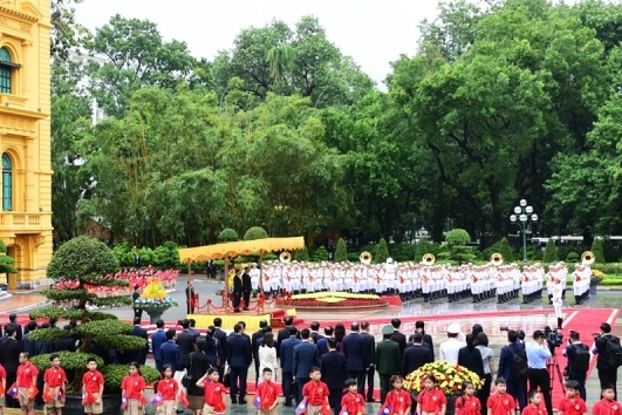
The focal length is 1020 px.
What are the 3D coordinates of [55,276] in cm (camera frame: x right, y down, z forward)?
(-420, 113, 1640)

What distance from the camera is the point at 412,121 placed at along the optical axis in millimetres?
56131

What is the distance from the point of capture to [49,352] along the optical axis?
1710 cm

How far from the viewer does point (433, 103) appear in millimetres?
54801

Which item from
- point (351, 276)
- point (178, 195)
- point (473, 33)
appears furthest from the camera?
point (473, 33)

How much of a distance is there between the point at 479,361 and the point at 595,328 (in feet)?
47.0

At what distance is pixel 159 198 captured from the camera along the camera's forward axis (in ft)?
164

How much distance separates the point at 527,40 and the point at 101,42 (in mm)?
31687

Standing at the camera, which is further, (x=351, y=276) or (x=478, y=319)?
(x=351, y=276)

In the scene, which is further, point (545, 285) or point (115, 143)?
point (115, 143)

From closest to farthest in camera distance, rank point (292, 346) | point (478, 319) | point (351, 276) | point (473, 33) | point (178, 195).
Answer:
point (292, 346), point (478, 319), point (351, 276), point (178, 195), point (473, 33)

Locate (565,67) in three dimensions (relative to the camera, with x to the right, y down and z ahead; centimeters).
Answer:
(1344, -752, 5606)

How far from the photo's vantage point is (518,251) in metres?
55.6

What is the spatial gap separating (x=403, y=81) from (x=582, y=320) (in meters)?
26.8

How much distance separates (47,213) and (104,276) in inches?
1207

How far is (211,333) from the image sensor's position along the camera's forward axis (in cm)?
1867

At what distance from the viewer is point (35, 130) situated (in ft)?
149

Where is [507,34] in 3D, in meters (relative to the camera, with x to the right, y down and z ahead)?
(10.62, -9.46, 56.77)

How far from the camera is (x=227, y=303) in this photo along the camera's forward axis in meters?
33.2

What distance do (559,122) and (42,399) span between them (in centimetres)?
4527

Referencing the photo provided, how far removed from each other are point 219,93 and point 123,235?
28.0m

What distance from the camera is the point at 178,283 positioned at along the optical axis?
4515 centimetres

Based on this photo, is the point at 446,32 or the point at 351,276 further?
the point at 446,32
